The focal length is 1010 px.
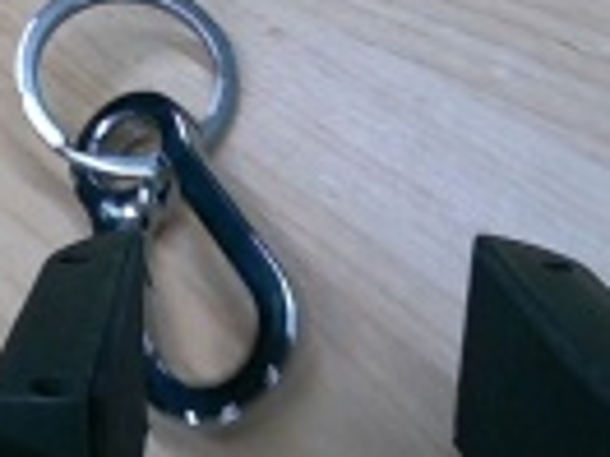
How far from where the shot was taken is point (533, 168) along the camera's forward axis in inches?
5.09

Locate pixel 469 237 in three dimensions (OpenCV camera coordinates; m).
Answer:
(0.020, 0.001, 0.126)

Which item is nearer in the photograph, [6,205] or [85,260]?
[85,260]

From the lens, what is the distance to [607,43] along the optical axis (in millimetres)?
136

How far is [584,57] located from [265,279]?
0.169ft

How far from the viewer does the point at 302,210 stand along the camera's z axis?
0.13 meters

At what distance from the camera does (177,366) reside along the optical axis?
124 mm

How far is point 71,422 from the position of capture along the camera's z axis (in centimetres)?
7.1

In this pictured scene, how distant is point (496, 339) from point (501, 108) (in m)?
0.05

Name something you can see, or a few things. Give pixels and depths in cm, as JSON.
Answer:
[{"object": "silver carabiner clip", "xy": [210, 293], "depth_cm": 12.8}]

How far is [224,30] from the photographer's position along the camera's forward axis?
0.15 meters

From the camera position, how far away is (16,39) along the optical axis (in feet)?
0.50

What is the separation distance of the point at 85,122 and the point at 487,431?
0.257ft

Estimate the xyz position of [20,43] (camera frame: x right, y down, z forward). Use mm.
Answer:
(-42, -27, 145)

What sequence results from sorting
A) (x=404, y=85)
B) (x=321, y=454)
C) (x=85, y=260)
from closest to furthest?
(x=85, y=260) < (x=321, y=454) < (x=404, y=85)

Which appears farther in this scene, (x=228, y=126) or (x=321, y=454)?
(x=228, y=126)

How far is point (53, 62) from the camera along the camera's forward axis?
0.15 meters
